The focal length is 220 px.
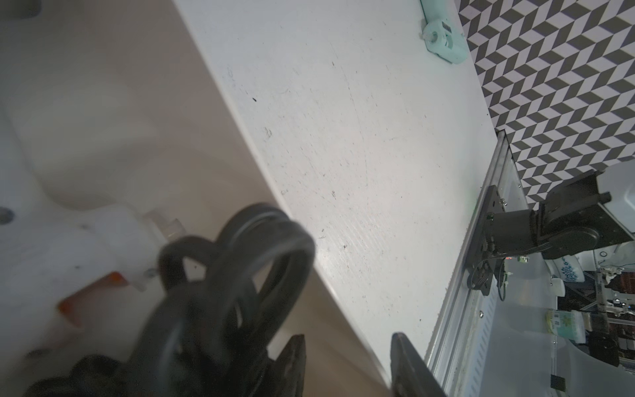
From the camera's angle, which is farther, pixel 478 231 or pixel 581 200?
pixel 478 231

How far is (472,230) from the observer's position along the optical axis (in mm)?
348

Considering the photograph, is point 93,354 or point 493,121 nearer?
point 93,354

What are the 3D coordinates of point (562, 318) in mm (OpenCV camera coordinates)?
(589, 261, 566)

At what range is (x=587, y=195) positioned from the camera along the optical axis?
0.833ft

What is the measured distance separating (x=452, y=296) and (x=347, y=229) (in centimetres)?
19.1

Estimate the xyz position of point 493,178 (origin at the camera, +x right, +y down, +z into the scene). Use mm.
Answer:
(313, -57, 434)

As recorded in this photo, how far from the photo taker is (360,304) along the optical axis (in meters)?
0.192

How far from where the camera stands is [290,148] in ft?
0.545

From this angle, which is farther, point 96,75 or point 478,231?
point 478,231

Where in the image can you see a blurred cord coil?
(247, 260)

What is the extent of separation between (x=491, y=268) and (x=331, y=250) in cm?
30.5

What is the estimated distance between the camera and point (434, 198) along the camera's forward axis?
290mm

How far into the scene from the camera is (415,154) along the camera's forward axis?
0.276 m

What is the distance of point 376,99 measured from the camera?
9.49 inches

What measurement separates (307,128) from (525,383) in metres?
0.577

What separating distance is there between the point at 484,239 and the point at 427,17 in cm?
33.1

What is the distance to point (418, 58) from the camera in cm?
31.3
